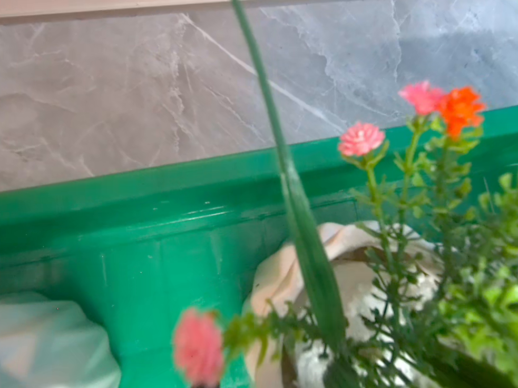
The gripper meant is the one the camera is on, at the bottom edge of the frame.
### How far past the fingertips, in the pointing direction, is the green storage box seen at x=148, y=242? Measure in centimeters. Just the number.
9.0

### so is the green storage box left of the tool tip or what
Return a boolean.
True

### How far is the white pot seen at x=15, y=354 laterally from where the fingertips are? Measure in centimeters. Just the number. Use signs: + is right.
-8.4

